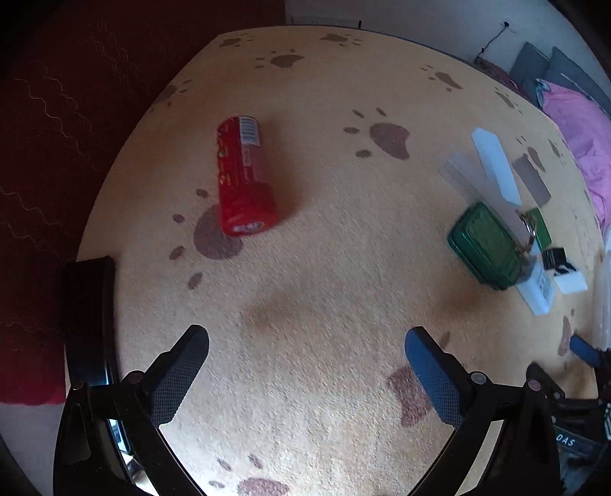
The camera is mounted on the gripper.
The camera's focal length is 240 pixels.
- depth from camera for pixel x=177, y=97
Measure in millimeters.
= 199
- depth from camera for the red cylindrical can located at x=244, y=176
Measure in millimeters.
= 129
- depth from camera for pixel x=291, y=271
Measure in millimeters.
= 143
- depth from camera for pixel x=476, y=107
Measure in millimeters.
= 197
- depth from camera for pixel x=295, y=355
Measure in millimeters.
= 130
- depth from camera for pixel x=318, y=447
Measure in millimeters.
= 113
